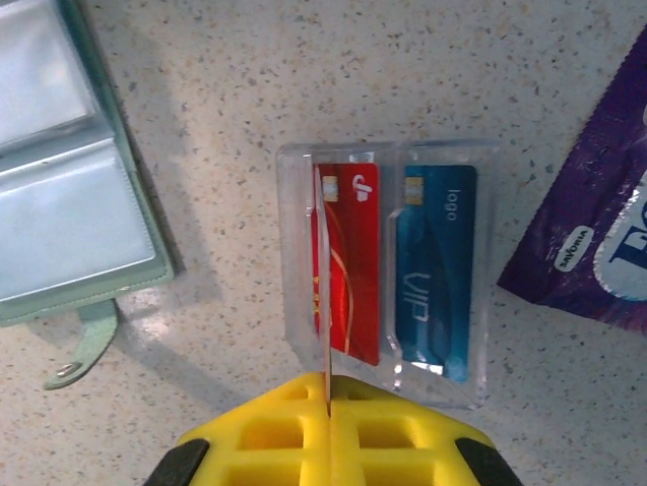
Has the spot at pixel (266, 71) got more than 5.1 in of space between it and the camera?
=> yes
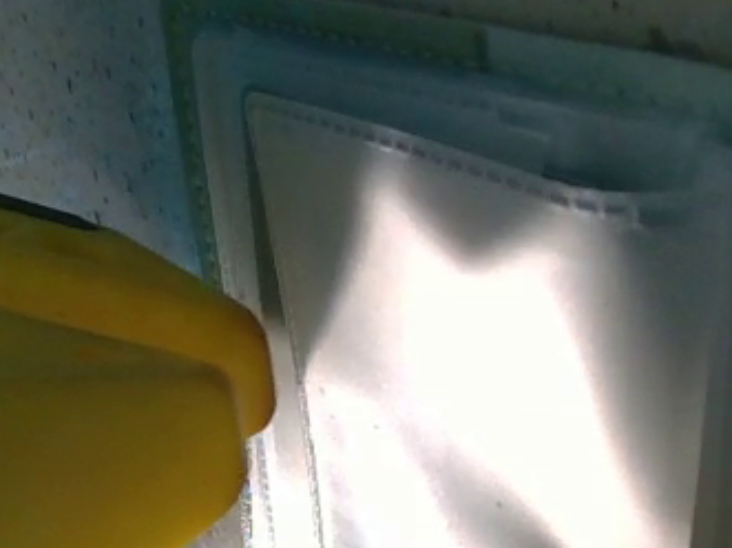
Has the spot at pixel (304, 74) got more than 2 in of space between it and the camera?
=> yes
